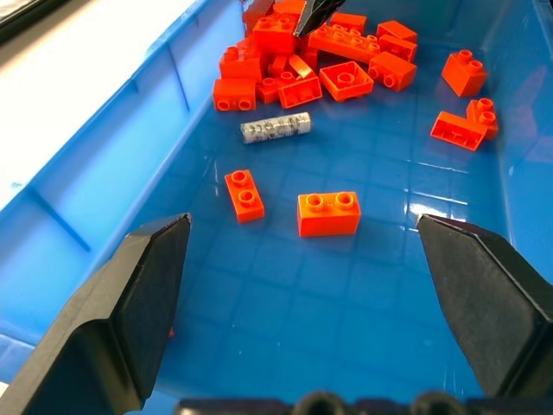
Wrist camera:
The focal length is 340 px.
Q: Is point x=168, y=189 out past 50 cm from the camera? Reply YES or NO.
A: NO
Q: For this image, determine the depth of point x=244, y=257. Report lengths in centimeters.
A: The distance from the camera to point x=244, y=257 is 17.9 cm.
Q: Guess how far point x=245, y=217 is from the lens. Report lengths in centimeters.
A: Measured from the camera, point x=245, y=217 is 18.9 cm away.
